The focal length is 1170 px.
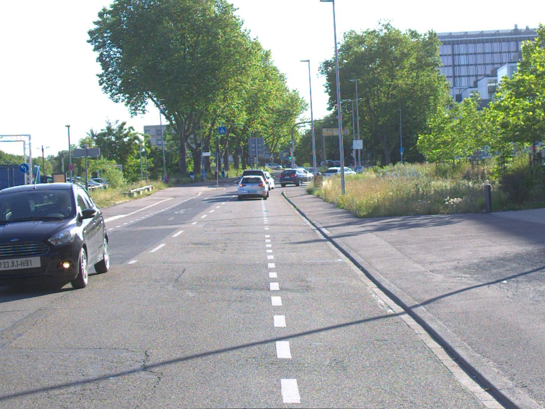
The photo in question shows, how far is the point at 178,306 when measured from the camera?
43.3 feet

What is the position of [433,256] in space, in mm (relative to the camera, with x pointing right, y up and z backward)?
(2705, -860, -19572)

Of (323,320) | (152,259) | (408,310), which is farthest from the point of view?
(152,259)

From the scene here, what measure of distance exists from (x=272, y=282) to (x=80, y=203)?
4.17m

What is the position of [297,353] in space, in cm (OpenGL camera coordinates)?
(21, -126, -994)

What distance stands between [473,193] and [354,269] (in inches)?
776

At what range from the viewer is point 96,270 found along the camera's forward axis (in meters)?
17.3

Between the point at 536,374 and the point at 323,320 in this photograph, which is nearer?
the point at 536,374

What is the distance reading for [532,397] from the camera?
8008 millimetres

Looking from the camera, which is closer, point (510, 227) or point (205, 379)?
point (205, 379)

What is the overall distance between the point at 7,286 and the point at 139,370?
26.6ft

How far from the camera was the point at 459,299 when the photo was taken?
13224 mm

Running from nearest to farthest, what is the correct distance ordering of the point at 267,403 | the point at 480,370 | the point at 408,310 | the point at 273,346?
1. the point at 267,403
2. the point at 480,370
3. the point at 273,346
4. the point at 408,310

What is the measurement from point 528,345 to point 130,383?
3560 mm

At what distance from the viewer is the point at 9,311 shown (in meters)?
13.3

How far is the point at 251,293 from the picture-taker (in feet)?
47.3

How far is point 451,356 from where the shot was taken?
32.7ft

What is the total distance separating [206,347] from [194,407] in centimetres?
242

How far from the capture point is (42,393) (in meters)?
8.22

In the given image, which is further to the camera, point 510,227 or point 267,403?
point 510,227

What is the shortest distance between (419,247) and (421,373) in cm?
1254

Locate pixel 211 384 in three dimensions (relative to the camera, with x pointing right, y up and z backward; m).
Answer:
(-0.44, -1.29, -8.40)

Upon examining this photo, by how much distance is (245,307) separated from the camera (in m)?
13.2
